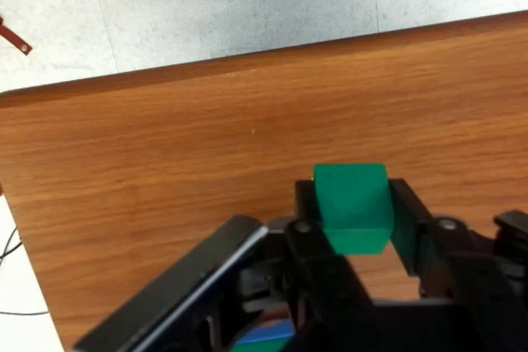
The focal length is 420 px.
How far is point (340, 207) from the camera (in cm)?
15.4
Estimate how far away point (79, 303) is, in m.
0.274
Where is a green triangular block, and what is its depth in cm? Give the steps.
Pixel: (353, 202)
Endpoints: (353, 163), (355, 255)
Apparent size = sqrt((355 - 353)**2 + (255 - 163)**2) = 92 px
True size ~ 3.5 cm
Distance from the camera = focal length * true size / apparent size = 420 * 3.5 / 92 = 16.0 cm
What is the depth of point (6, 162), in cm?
24.5
